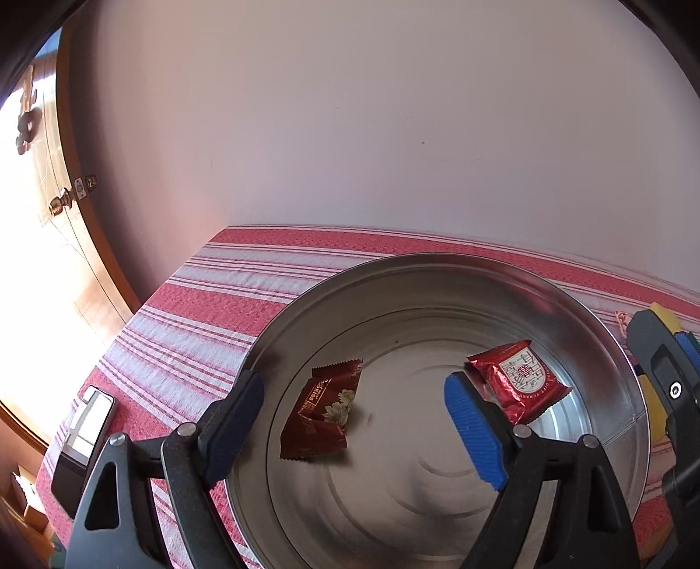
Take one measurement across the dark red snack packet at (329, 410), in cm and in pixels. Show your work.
True size ≈ 3.5 cm
Edges: (295, 403), (349, 415)
Apparent size = √((349 − 295)² + (415 − 403)²) = 55 px
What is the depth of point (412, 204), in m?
0.38
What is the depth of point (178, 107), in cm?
32.9
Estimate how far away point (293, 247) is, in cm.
39.8
